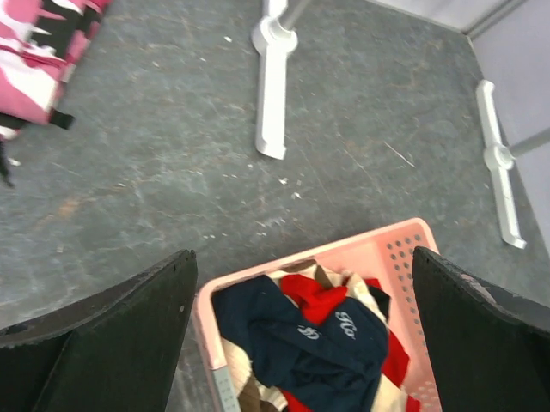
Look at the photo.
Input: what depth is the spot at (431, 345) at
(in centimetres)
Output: 11.8cm.
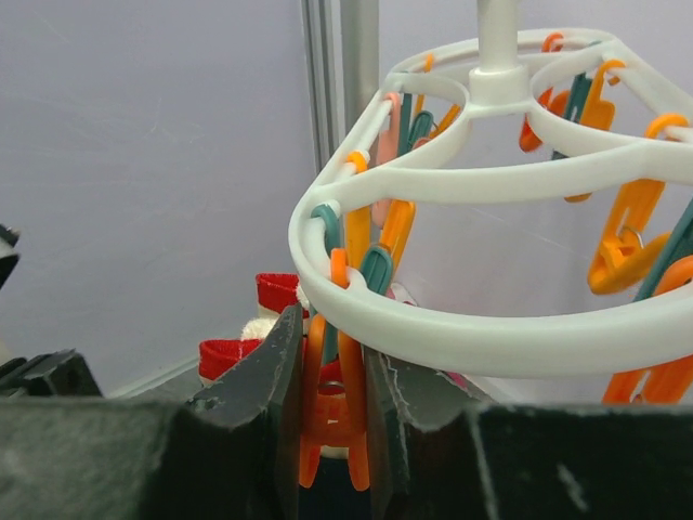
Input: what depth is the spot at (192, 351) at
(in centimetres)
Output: 78.9cm.
